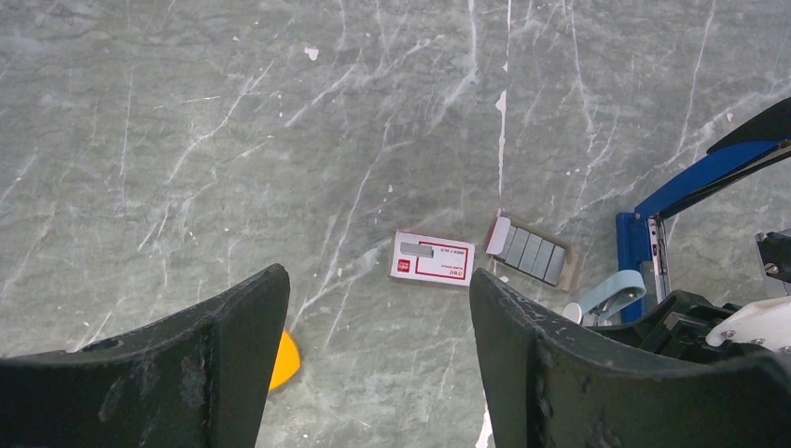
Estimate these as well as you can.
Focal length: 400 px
1. In which direction and by how much should the end effector translate sideways to align with the red-and-white box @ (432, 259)?
Right: 0.036 meters.
2. Work out how far the red-and-white box is from the camera's viewpoint.
0.333 meters.
